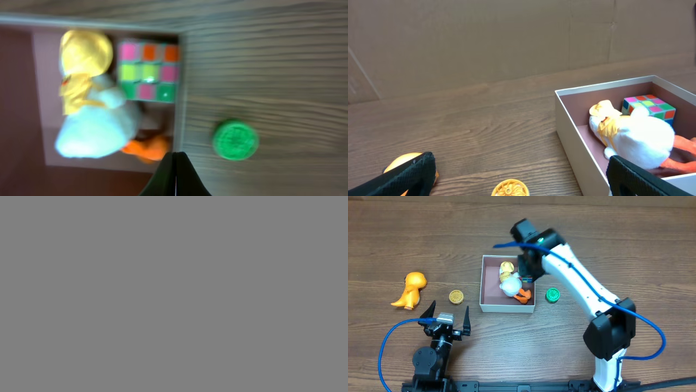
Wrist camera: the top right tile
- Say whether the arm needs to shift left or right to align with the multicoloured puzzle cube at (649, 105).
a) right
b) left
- a
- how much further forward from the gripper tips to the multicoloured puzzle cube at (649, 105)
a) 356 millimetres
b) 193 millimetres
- b
